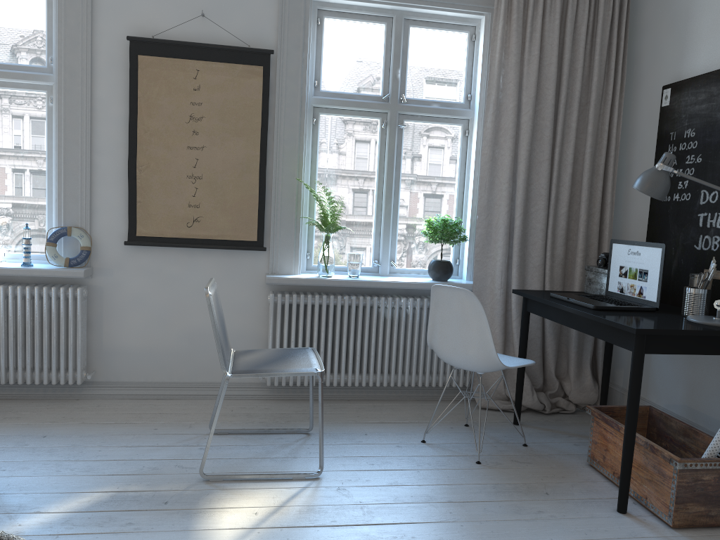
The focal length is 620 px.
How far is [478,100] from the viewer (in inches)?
149

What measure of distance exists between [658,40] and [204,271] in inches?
114

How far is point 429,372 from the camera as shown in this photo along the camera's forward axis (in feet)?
12.4

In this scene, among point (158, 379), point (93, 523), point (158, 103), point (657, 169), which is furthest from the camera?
point (158, 379)

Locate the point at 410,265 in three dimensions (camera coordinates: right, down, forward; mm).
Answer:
(319, -102, 3957)

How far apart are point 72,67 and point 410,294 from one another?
7.54ft

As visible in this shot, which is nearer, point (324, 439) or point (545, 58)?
point (324, 439)

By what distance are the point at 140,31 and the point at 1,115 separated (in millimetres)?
909

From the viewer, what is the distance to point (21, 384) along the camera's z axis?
3.52 meters

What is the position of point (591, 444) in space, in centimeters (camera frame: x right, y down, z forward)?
(110, 77, 295)

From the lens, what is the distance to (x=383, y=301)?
3.68 metres

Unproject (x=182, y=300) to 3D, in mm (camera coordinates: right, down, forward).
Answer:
(-1033, 111, 3629)

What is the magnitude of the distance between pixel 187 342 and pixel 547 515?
2.21m

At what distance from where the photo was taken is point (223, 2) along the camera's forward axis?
348 centimetres

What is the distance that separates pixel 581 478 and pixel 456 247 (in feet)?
5.39

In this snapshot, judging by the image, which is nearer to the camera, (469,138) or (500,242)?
(500,242)

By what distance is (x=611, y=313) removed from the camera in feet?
8.90

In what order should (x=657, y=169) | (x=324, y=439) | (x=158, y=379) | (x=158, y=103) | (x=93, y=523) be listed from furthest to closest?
(x=158, y=379) → (x=158, y=103) → (x=324, y=439) → (x=657, y=169) → (x=93, y=523)

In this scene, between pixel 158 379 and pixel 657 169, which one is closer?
pixel 657 169

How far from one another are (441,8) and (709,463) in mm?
2782

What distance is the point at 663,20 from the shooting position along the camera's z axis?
349 centimetres

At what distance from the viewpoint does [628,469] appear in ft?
8.09

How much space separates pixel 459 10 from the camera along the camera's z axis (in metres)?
3.70
